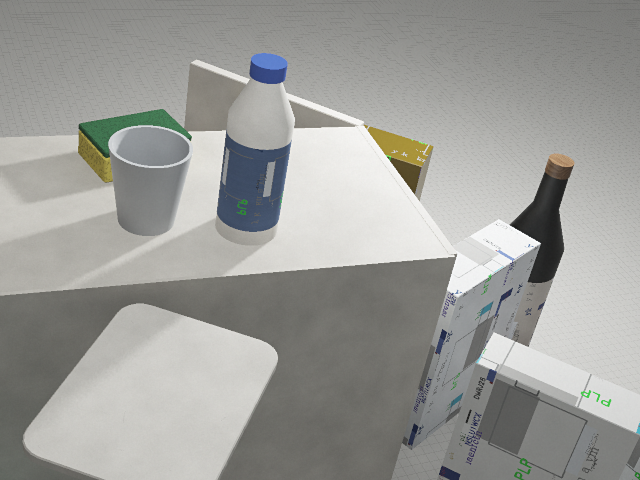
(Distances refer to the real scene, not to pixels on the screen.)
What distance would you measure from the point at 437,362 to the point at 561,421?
0.18 meters

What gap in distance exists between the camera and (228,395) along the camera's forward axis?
2.376 ft

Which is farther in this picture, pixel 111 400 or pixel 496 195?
pixel 496 195

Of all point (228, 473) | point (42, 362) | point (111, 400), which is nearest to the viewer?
point (111, 400)

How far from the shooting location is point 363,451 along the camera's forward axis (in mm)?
1025

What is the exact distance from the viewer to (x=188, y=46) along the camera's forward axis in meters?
1.93

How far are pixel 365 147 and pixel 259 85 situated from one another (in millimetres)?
271

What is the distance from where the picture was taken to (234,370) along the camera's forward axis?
2.452 feet

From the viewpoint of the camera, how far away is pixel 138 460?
0.66 meters

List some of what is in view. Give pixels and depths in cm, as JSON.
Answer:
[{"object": "cup", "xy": [148, 186], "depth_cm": 81.0}]

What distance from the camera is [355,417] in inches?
38.88

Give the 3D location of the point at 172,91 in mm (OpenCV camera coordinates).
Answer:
(-267, -269, 1763)

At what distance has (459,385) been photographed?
1142 millimetres

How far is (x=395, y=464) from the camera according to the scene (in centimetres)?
106.4

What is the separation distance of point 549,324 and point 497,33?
3.505ft

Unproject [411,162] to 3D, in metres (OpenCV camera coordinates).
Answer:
(0.117, -0.099, 1.243)

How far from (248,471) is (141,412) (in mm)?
310
